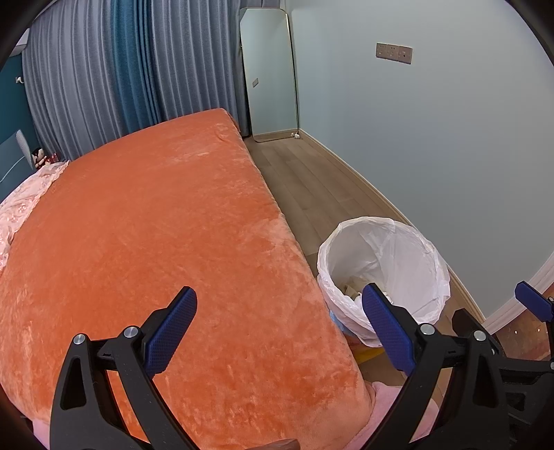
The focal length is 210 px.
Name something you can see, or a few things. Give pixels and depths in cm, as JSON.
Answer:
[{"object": "orange bed", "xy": [145, 225], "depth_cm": 47.2}]

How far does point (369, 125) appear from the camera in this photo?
112.3 centimetres

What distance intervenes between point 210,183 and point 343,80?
48.43 inches

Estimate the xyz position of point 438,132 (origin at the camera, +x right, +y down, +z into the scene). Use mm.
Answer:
(721, -416, 685)

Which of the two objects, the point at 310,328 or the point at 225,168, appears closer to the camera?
the point at 310,328

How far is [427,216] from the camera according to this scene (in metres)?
0.903

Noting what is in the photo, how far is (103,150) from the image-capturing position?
3.439 feet

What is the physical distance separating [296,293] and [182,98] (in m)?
1.959

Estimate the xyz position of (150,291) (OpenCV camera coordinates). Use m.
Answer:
(-0.241, 0.127, 0.338)

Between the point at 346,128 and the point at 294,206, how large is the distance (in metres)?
0.701

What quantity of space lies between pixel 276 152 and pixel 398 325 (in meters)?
1.874

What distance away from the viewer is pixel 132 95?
1.309m

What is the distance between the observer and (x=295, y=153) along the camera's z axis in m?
1.786

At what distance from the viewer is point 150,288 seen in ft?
1.124

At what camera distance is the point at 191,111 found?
5.458 feet

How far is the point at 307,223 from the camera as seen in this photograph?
45.28 inches

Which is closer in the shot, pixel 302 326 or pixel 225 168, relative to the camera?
pixel 302 326

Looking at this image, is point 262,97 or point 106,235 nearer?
point 106,235
